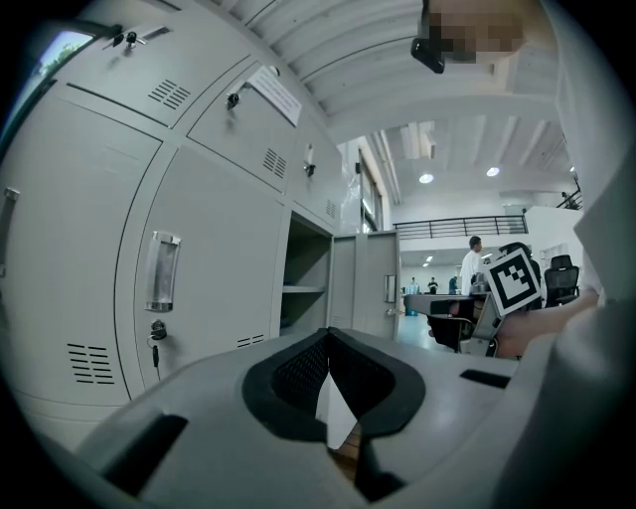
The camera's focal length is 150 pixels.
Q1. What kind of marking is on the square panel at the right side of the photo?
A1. A black-and-white fiducial marker pattern

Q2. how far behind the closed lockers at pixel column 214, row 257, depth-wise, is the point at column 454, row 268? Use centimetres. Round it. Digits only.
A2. 470

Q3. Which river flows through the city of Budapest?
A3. The Danube

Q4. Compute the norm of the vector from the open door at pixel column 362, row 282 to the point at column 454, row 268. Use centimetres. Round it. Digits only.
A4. 691

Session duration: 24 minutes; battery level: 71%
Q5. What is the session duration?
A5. 24 minutes

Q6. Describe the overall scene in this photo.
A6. A wide-angle view shows a gripper in front of a bank of grey metal lockers, one of which stands open. To the right is a bright, high-ceilinged indoor space with desks, office chairs and a few people. A railing runs along an upper level in the background.

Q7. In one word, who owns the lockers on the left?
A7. Unknown; the photo can't show that.

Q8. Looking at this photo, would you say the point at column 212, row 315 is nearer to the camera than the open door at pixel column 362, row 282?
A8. yep

